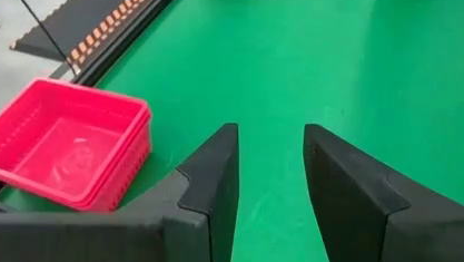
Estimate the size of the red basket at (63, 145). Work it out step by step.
Real size: about 15.7 cm
Opposite edges: (0, 114), (140, 166)
Size in the image = sqrt((140 - 0)^2 + (166 - 114)^2) = 149 px
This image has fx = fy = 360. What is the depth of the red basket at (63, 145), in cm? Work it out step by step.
Distance from the camera = focal length * real size / size in the image = 360 * 15.7 / 149 = 37.9 cm
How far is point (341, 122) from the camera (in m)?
0.399
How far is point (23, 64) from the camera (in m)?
1.937
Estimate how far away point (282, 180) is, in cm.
35.7
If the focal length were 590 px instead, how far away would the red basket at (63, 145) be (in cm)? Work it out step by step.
Distance from the camera = focal length * real size / size in the image = 590 * 15.7 / 149 = 62.2 cm
